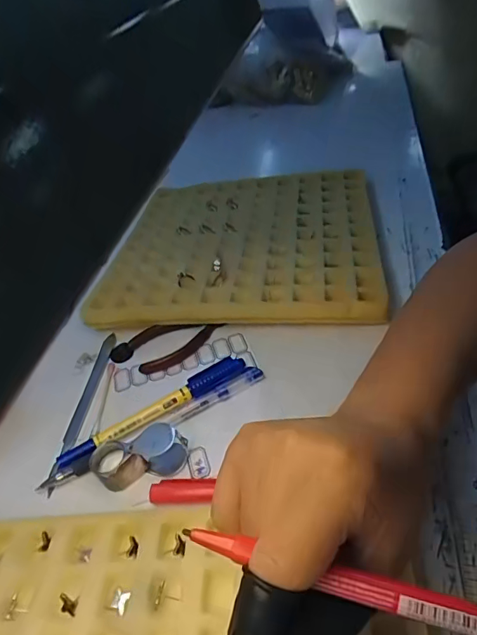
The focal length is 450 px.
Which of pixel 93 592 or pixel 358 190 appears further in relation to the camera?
pixel 358 190

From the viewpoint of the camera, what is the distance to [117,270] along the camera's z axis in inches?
16.94

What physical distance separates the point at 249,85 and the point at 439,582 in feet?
2.65

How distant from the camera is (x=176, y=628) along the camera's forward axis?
20.9cm

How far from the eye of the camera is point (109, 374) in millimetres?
361

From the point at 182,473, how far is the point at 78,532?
0.225ft

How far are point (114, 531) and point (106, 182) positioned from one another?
17.24 inches

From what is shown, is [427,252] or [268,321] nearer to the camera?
[268,321]

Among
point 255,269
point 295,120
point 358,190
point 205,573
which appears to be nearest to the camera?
point 205,573

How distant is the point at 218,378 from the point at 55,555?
0.15 metres

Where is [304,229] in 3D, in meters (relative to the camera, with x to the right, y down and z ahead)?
(0.065, -0.086, 0.443)

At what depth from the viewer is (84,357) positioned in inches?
15.21

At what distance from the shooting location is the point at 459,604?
14.1cm

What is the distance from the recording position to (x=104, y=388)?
35.0 cm

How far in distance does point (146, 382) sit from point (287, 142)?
73.8cm

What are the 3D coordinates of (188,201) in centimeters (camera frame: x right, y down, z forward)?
(-6.0, -14.0, 54.1)

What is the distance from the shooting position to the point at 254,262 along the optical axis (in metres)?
0.42

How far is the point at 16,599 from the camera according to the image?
22.9 cm

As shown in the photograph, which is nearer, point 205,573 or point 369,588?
point 369,588

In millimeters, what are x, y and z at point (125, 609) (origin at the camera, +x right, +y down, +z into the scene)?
(-55, 144, 222)

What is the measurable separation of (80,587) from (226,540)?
118 millimetres

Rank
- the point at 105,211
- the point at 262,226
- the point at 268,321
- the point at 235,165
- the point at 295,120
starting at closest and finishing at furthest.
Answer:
the point at 268,321
the point at 262,226
the point at 105,211
the point at 295,120
the point at 235,165

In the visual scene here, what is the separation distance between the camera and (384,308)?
1.126 ft
